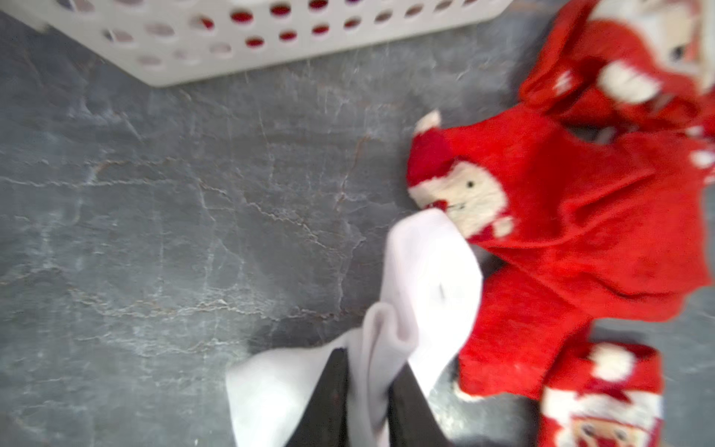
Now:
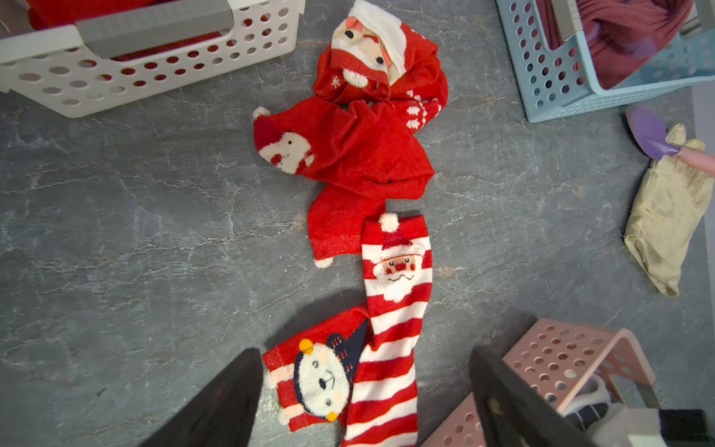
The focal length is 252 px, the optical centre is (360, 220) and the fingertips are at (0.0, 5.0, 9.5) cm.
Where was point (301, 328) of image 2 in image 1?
out of view
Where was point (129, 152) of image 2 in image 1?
[220, 151]
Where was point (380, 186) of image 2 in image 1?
[620, 300]
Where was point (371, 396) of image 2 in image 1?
out of view
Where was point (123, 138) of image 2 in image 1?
[215, 128]
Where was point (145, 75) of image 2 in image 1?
[267, 28]
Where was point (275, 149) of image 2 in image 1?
[439, 191]
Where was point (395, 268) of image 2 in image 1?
[596, 442]
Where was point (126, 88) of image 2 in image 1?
[233, 48]
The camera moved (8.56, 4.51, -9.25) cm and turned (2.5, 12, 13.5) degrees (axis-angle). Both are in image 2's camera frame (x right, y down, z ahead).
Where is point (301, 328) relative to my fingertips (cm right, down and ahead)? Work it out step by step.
Same point in image 1: out of view, so can't triangulate
Depth by eye ≈ 23.7 cm
Right of the camera ≈ -5.5 cm
Down from the camera ≈ 9.6 cm
From the fingertips = (right, down, depth) - fingertips = (-5.5, 9.6, 23.7) - (0.0, 5.0, 9.5) = (-5.5, 4.6, 14.2) cm
Would the fingertips close on that exact spot? no
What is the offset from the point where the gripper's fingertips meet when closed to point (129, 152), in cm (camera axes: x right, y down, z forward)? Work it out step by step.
Same point in image 1: (220, 151)
Lens distortion: small
With the camera's turn undone = (220, 151) rotated by (-2.5, -12, -13.5) degrees = (129, 199)
Disparity in y = 199 - 152 = 47 px
Pixels from centre = 199 - 220 = -21 px
Depth = (focal length * move down - pixels from centre * move ahead) / disparity = (252 * 4.51 - (-21) * (-9.25)) / 47 = (1136.52 - 194.25) / 47 = 942.27 / 47 = 20.0 cm
Right of the camera ≈ -18.4 cm
Down from the camera ≈ -5.1 cm
From the fingertips = (right, down, depth) - fingertips = (-18.4, -5.1, 20.0) - (0.0, 5.0, 9.5) = (-18.4, -10.1, 10.5) cm
Would the fingertips close on that exact spot? no
